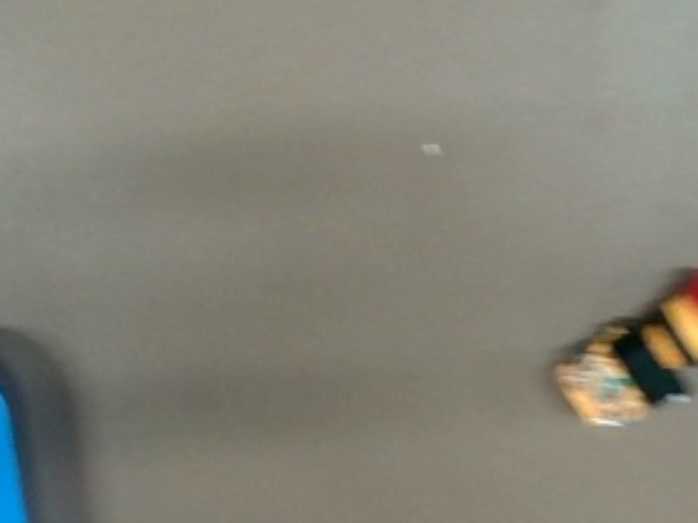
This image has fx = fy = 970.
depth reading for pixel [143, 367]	44.5 cm
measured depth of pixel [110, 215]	43.5 cm
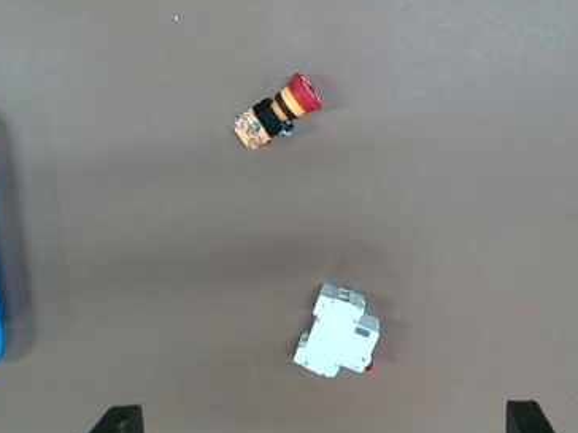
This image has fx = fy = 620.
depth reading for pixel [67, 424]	68.6 cm
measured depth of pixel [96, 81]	59.7 cm
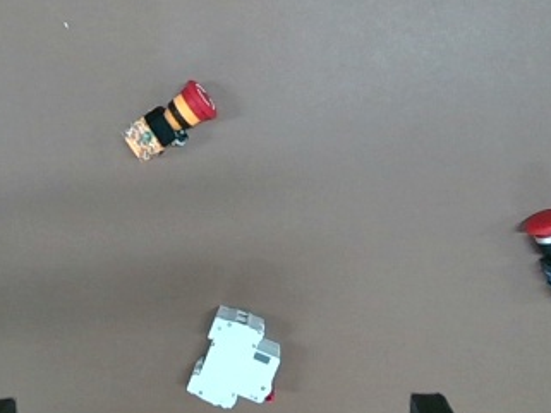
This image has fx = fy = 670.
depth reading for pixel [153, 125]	55.6 cm
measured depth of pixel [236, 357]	57.9 cm
